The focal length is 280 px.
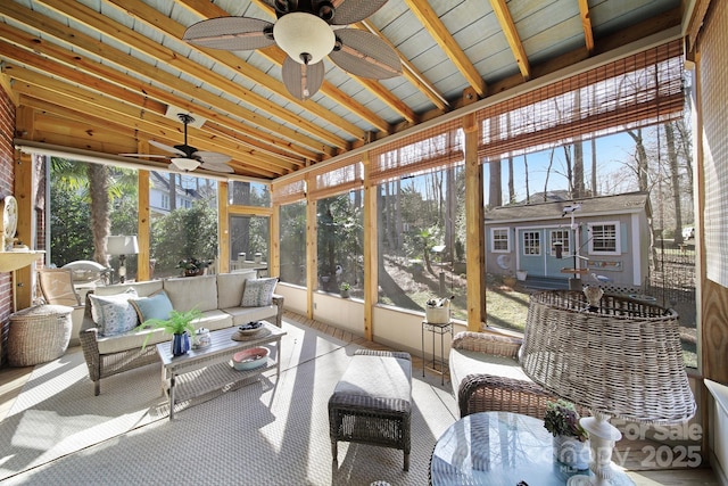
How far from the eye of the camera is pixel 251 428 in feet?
6.88

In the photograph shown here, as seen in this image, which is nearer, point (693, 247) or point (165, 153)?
point (693, 247)

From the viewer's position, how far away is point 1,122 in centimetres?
307

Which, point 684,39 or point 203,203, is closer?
point 684,39

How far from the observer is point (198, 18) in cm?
202

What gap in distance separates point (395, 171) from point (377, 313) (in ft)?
6.33

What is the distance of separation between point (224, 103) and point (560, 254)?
3.75 m

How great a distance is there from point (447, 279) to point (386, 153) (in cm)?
180

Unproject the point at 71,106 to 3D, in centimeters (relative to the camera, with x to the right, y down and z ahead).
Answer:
(-355, -165, 340)

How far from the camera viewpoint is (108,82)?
2.95m

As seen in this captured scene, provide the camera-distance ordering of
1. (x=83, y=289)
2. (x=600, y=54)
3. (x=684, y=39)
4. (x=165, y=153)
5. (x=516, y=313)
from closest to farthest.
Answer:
(x=684, y=39) < (x=600, y=54) < (x=516, y=313) < (x=83, y=289) < (x=165, y=153)

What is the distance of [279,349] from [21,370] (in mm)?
2770

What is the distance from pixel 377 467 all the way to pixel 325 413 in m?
0.65

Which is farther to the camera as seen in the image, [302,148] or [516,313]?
[302,148]

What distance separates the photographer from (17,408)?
2.32 meters

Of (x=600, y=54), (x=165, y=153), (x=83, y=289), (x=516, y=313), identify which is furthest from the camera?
(x=165, y=153)

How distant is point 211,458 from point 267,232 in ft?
15.7

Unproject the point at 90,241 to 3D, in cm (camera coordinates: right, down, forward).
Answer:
(-404, -2, 414)

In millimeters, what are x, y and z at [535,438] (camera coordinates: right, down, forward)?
(791, 904, 1296)

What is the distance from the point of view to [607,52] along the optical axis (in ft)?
6.68

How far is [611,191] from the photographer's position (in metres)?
2.15

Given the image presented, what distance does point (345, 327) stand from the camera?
4.40 metres

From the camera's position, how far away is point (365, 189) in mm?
3986
